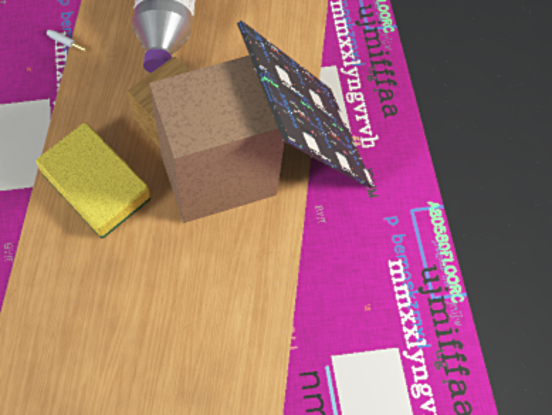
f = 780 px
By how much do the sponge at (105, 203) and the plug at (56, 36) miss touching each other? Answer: 0.11 m.
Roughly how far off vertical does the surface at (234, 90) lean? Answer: 90 degrees.
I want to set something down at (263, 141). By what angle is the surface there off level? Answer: 90 degrees.
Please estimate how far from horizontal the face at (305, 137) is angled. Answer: 57 degrees.
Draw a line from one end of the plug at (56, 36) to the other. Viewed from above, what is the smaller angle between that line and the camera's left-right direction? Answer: 27 degrees.
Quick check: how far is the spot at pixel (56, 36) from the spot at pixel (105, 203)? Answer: 0.23 m.
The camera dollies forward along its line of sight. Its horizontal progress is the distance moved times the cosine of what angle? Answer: 67 degrees.
